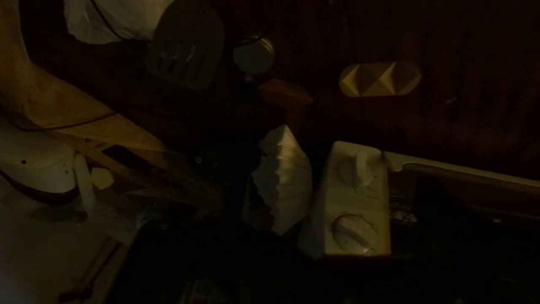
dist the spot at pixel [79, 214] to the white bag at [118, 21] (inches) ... 15.7
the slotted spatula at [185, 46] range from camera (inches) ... 12.2
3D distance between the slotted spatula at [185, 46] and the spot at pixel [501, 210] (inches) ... 17.3
